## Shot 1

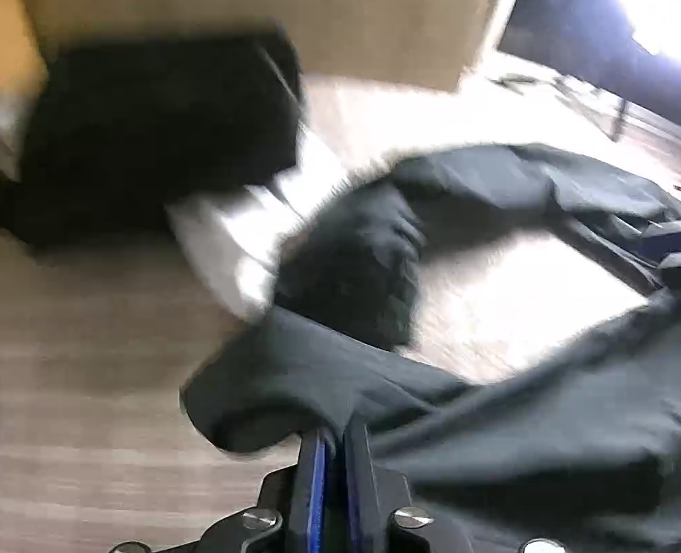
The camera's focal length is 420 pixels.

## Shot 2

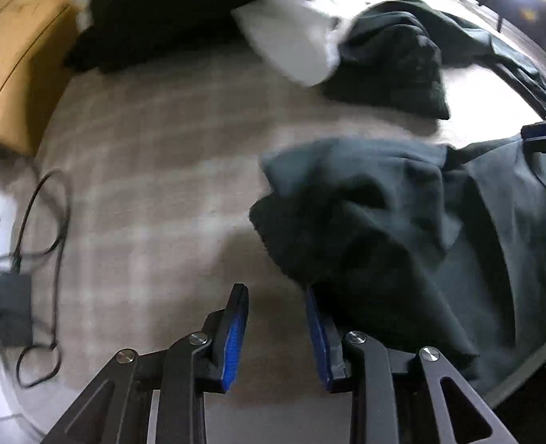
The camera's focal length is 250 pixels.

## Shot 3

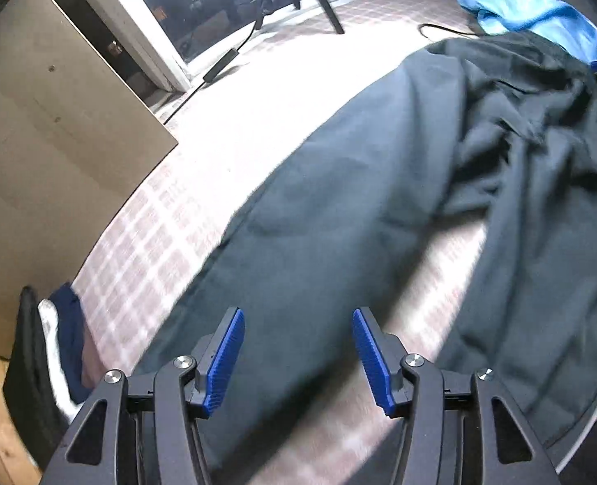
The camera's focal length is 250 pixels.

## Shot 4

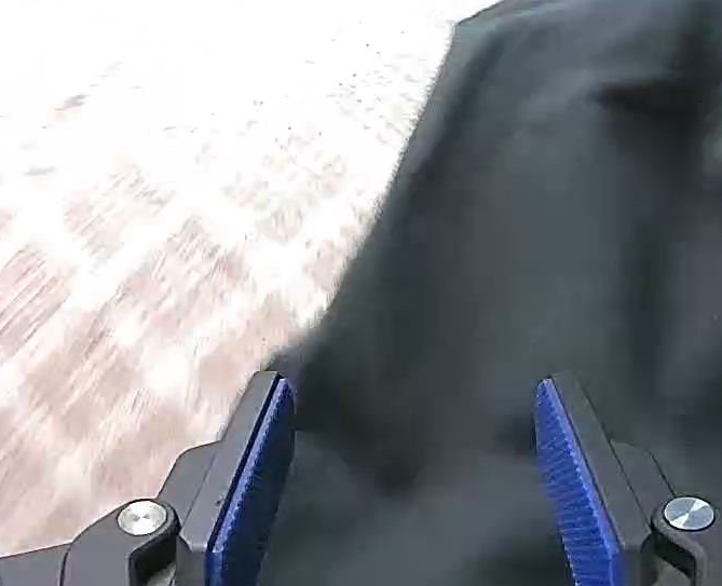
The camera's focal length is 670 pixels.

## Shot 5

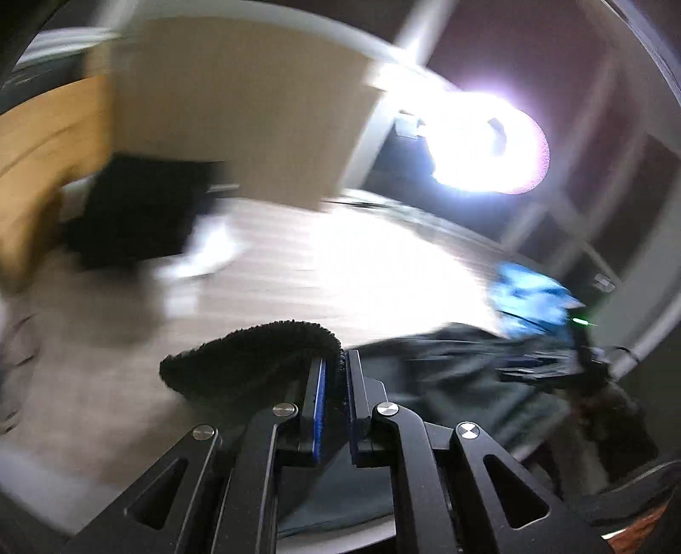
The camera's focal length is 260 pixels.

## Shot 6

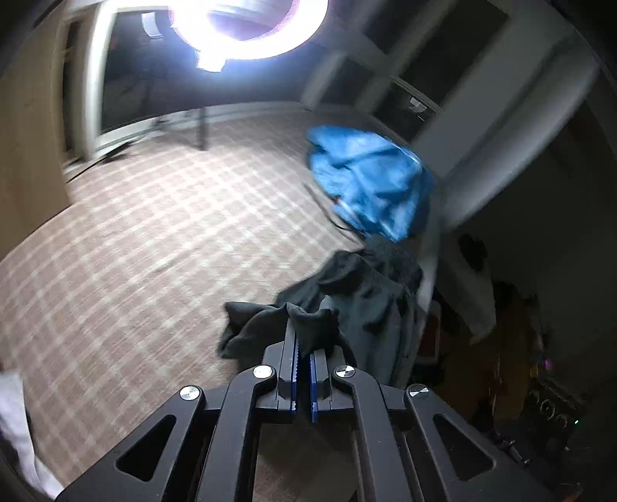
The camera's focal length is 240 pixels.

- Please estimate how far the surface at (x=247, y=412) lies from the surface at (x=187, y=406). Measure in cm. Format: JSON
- {"result_cm": 1.8}
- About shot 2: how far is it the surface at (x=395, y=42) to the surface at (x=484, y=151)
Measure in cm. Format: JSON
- {"result_cm": 12.2}
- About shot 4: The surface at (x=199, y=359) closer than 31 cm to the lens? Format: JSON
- {"result": true}
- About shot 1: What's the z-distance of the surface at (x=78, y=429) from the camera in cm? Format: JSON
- {"result_cm": 22.7}
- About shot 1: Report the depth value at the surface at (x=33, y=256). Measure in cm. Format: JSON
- {"result_cm": 29.1}
